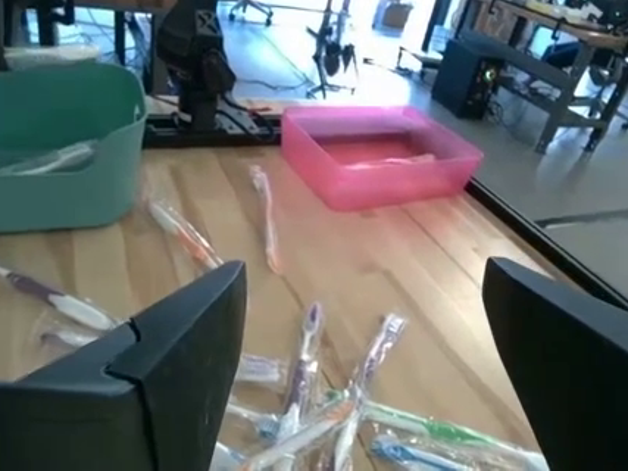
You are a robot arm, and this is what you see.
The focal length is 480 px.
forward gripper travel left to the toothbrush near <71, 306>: 0.238 m
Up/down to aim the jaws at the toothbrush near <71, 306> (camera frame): down
